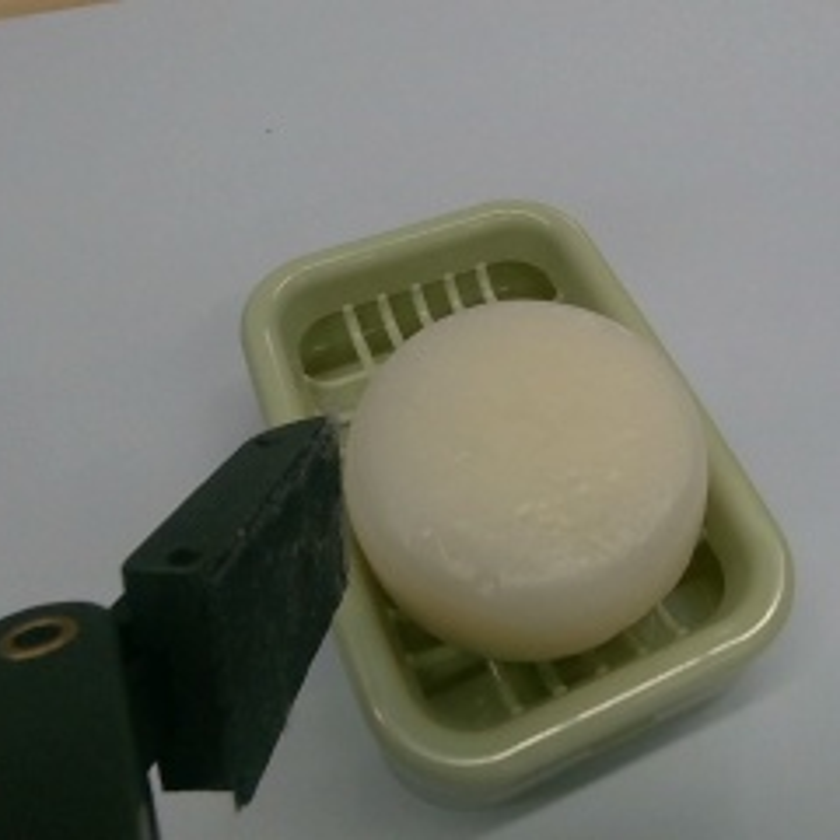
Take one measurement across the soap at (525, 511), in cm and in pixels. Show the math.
Actual size ≈ 6.6 cm
Edges: (525, 302), (525, 659)
Apparent size = 659 - 302 = 357 px
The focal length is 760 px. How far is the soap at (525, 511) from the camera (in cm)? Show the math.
Depth = focal length · actual size / apparent size = 760 · 6.6 / 357 = 14.1 cm
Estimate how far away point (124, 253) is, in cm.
21.8
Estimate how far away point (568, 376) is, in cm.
14.0
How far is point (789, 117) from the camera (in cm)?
25.9
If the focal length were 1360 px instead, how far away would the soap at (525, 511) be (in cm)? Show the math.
Depth = focal length · actual size / apparent size = 1360 · 6.6 / 357 = 25.1 cm
